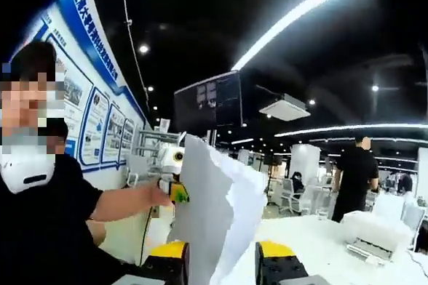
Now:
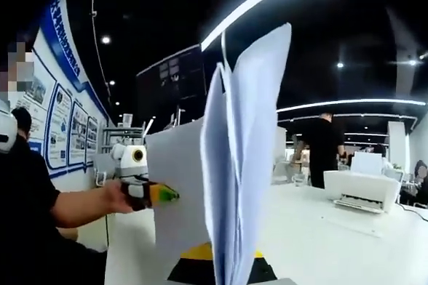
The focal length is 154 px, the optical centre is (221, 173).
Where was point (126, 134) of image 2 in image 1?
[162, 138]
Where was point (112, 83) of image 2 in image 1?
[150, 89]
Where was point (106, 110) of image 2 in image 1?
[144, 113]
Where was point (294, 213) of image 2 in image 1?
[305, 255]
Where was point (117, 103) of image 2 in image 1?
[155, 108]
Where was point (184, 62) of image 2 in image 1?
[221, 88]
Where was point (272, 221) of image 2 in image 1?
hidden
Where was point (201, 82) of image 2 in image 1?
[237, 112]
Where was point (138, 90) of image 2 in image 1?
[176, 108]
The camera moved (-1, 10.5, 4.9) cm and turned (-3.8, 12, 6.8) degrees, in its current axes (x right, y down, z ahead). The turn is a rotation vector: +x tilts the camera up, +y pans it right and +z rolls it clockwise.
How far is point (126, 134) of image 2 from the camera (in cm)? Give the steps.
Same point in image 1: (162, 138)
Lens distortion: too large to triangulate
Depth by eye ≈ 437.7 cm
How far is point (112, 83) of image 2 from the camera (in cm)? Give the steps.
Same point in image 1: (150, 89)
Lens distortion: too large to triangulate
Depth by eye ≈ 258.7 cm
